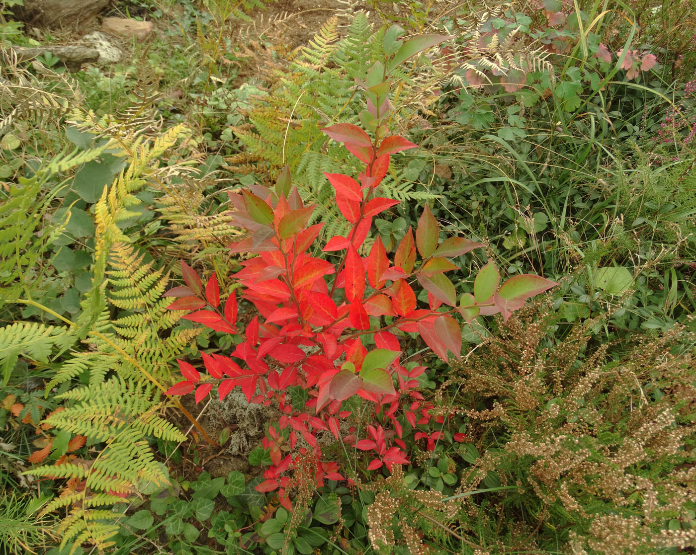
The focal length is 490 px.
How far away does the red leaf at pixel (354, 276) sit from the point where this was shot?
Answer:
The estimated depth of the red leaf at pixel (354, 276) from the camera is 545 millimetres.
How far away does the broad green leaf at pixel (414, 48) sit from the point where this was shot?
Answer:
The estimated depth of the broad green leaf at pixel (414, 48) from the camera is 456 millimetres.
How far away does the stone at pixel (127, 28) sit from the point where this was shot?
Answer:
The estimated depth of the stone at pixel (127, 28) from the camera is 1455 millimetres.
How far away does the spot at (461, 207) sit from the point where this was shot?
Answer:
The estimated depth of the spot at (461, 207) from the camera is 1048 millimetres.
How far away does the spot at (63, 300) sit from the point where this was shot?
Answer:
The estimated depth of the spot at (63, 300) from the camera is 888 millimetres.
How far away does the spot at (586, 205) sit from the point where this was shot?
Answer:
The estimated depth of the spot at (586, 205) from the camera is 1035 millimetres.
